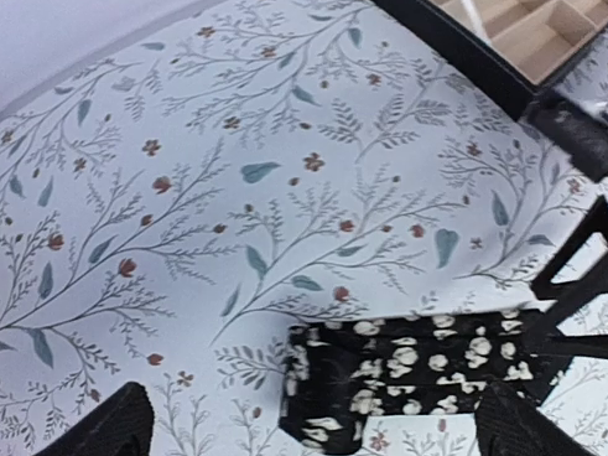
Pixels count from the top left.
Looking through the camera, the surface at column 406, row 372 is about 27.2 cm away.
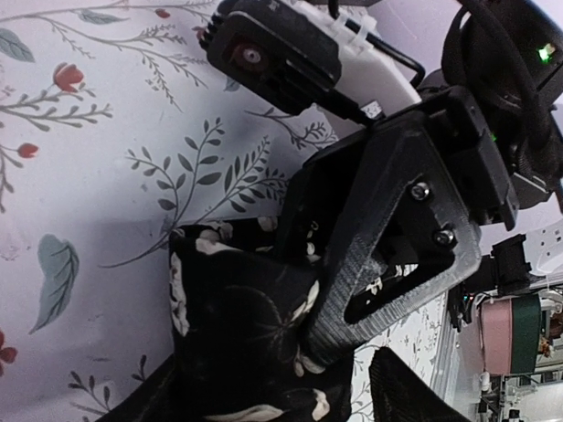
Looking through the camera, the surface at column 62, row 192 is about 7.7 cm away.
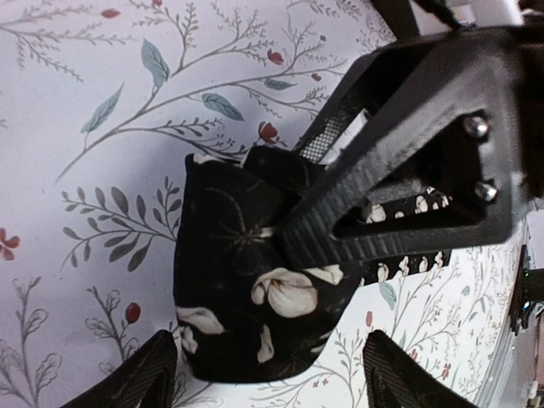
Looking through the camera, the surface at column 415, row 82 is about 6.7 cm away.
